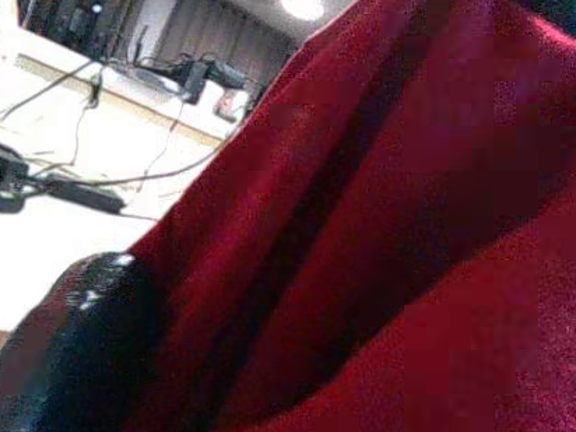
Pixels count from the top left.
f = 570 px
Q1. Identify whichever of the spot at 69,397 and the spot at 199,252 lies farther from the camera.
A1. The spot at 199,252.

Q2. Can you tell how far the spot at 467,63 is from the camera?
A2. 8.1 centimeters.

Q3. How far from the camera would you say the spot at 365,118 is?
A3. 8.4 centimeters.

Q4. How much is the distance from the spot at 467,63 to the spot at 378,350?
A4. 4.2 centimeters.

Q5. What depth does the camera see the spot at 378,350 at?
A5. 6.9 centimeters.

